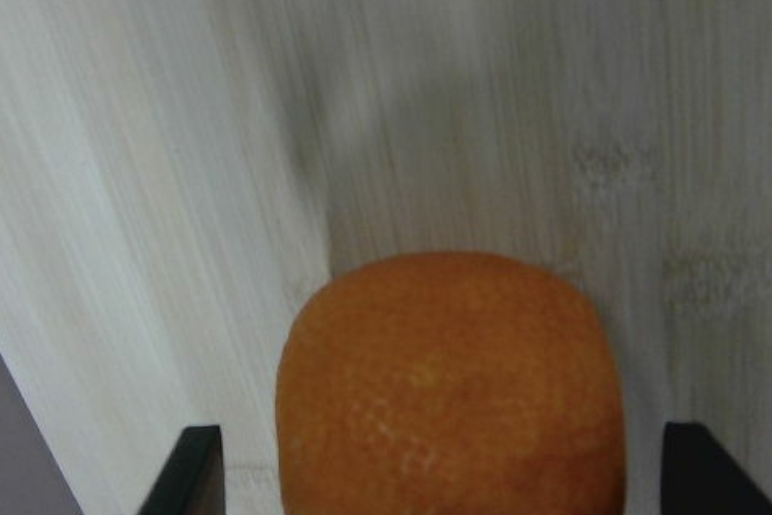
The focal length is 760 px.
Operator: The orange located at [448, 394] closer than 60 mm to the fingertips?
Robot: Yes
